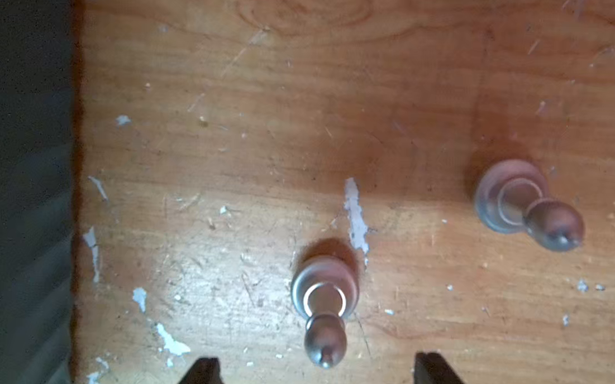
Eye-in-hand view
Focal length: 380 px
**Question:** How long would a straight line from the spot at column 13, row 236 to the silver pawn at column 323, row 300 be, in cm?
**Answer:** About 9.4 cm apart.

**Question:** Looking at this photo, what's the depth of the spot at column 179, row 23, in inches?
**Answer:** The spot at column 179, row 23 sits about 5.0 in away.

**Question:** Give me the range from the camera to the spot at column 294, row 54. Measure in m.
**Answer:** 0.128 m.

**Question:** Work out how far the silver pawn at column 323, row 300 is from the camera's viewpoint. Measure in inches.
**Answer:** I'd estimate 5.3 in.

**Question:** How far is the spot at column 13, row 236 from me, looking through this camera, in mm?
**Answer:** Roughly 106 mm.

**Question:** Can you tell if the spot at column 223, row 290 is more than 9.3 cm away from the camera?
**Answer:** Yep.

